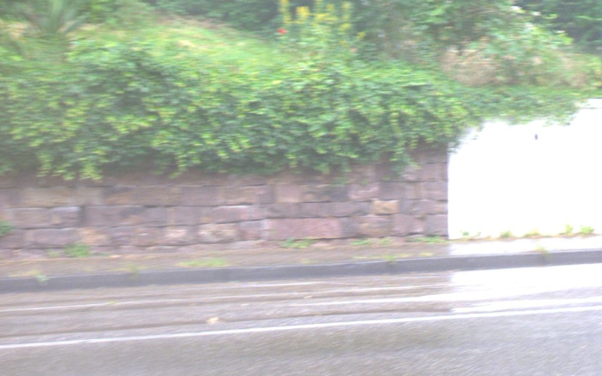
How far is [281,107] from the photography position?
74.2 ft

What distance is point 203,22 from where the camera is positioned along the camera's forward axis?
27.3m

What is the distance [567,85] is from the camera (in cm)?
2547

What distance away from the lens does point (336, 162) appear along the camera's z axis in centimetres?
2311

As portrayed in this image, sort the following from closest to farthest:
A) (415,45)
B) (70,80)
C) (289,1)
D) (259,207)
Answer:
(70,80), (259,207), (415,45), (289,1)

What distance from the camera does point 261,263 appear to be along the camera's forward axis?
2054 centimetres

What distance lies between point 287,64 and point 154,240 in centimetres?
355

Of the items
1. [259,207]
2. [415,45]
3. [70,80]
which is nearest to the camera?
[70,80]

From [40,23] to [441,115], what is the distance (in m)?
5.39

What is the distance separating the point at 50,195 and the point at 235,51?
483 centimetres

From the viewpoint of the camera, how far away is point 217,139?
2211 cm

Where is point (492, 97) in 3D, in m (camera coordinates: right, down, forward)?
(2.32, -1.09, 24.31)

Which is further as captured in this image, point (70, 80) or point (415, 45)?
point (415, 45)

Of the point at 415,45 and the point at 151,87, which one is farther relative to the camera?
the point at 415,45

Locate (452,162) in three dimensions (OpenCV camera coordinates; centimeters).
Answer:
(183, -31, 2416)

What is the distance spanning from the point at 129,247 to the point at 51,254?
3.04ft

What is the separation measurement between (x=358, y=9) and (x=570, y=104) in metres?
3.22

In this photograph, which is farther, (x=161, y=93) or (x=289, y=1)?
(x=289, y=1)

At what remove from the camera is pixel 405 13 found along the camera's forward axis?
25.7 meters

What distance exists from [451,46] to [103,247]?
558cm

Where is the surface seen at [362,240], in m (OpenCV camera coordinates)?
(0.72, 0.61, 23.45)

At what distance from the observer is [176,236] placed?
874 inches

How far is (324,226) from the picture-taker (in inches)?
913
